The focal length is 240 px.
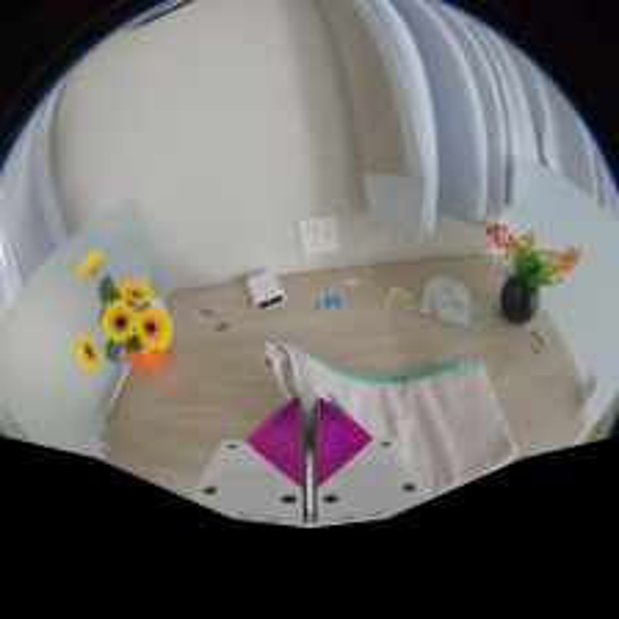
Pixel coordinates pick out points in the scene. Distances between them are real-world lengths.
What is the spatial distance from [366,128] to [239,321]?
1.514 ft

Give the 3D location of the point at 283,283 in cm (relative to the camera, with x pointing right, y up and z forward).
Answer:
(-6.5, 6.2, 58.8)

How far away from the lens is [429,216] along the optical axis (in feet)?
1.197

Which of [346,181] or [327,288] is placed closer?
[346,181]

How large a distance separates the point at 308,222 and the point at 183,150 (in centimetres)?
34.2

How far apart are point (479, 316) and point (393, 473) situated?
0.461 meters

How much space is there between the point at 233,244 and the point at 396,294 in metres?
0.398

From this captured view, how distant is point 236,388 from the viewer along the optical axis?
0.379m

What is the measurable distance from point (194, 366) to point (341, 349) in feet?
0.927

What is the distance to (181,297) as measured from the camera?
62.4 centimetres

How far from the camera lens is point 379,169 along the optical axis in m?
0.356

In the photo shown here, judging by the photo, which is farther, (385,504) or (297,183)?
(297,183)

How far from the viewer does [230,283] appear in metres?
0.629

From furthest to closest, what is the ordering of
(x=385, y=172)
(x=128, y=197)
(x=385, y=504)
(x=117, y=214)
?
(x=128, y=197), (x=117, y=214), (x=385, y=172), (x=385, y=504)

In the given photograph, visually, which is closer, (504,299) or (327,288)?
(504,299)

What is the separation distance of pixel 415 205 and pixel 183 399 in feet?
1.656

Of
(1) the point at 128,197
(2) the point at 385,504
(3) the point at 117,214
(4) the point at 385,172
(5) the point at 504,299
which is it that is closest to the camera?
(2) the point at 385,504

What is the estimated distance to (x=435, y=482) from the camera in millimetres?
200

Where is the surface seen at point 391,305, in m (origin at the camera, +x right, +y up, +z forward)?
(0.165, 0.007, 0.473)

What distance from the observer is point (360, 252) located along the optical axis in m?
0.574

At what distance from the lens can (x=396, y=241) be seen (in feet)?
1.815

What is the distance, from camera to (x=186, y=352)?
0.457 m

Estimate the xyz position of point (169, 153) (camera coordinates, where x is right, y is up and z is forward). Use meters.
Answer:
(-0.317, 0.352, 0.389)
